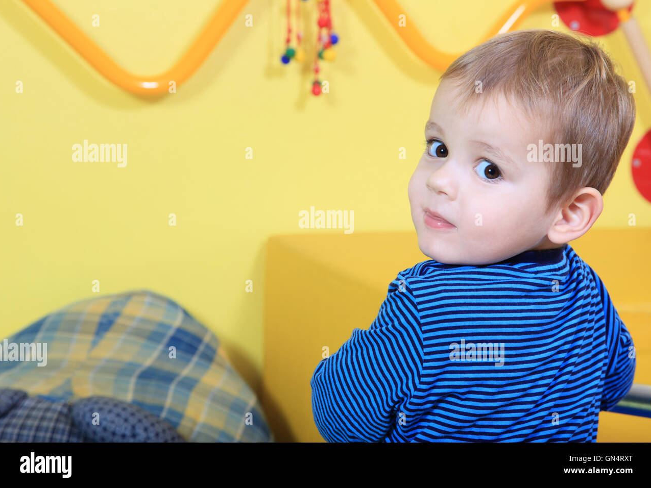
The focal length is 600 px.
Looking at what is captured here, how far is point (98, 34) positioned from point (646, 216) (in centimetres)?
109

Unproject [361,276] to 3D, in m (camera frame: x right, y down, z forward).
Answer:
(0.05, 0.04, 0.78)

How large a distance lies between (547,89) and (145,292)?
0.83 meters

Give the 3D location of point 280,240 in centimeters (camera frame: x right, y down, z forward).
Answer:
(-8, -1, 106)

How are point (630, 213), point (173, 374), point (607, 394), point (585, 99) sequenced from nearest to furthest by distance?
1. point (585, 99)
2. point (607, 394)
3. point (173, 374)
4. point (630, 213)

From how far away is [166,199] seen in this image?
1080 millimetres

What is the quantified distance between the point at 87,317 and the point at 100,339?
0.05 m

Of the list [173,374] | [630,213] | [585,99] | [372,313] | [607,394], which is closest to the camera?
[585,99]

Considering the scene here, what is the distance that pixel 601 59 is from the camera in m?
0.43

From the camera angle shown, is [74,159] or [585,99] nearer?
[585,99]

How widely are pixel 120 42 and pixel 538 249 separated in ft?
2.74

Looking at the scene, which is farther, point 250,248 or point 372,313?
point 250,248

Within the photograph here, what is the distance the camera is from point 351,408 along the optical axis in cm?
43

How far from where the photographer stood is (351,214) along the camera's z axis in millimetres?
1143

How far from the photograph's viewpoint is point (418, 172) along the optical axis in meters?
0.45

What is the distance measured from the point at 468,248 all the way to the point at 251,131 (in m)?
0.73

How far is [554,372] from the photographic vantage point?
42 centimetres

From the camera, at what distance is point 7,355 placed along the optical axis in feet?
3.37

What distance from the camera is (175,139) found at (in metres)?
1.06

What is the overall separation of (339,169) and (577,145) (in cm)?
73

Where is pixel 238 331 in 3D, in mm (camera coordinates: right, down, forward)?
(-167, 168, 1158)

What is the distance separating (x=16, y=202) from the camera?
3.39 ft

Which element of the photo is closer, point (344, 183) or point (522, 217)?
point (522, 217)
